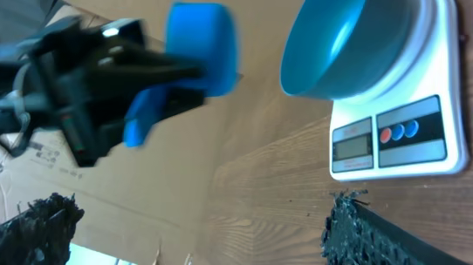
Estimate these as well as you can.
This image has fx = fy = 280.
You're trying to reach the white scale at x=396, y=128. Move left or right? Answer: right
How far should the end effector advance along its axis to be level with the white scale at x=396, y=128? Use m. Answer: 0.153
